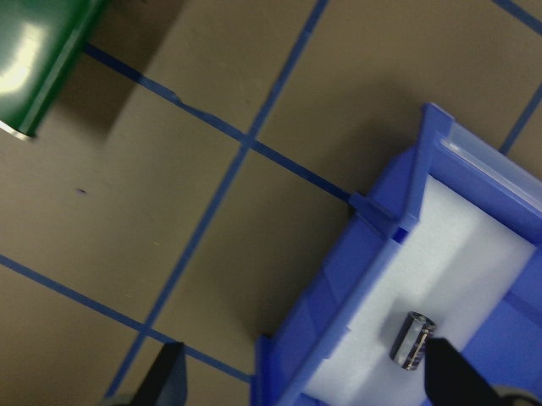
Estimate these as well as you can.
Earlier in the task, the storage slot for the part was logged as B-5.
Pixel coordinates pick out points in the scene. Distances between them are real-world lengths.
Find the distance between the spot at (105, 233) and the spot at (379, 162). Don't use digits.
Twenty-eight centimetres
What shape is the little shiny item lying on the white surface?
A short cylinder
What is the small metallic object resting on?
It is resting on the white bottom of the blue container.
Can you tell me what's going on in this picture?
A blue container with a white bottom holds a small shiny cylinder, sitting on a brownish surface crossed by dark blue lines, with part of a green object in one corner and dark gripper tips along the lower edge.
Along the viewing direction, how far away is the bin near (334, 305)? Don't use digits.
Thirty-one centimetres
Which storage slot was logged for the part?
Slot B-5
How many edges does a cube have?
A cube has twelve edges.
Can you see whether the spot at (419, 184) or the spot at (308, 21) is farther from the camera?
The spot at (308, 21)
